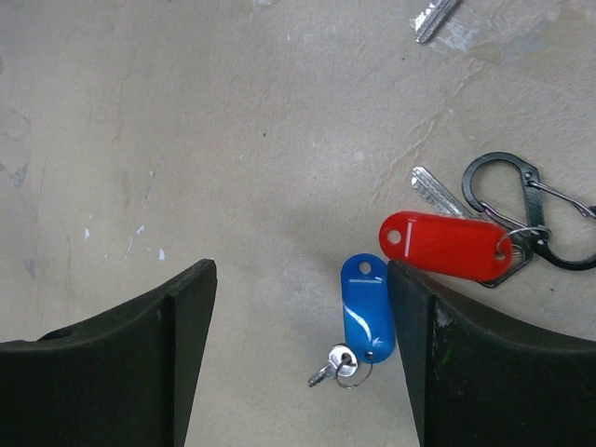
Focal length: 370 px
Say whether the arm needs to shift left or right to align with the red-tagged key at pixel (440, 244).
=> right
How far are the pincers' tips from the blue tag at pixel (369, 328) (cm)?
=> 4.0 cm
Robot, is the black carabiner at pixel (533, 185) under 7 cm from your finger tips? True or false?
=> false
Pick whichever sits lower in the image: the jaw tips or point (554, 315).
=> point (554, 315)
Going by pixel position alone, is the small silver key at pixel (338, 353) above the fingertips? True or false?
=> false
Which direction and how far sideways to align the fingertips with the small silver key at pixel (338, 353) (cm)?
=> right: 1.7 cm
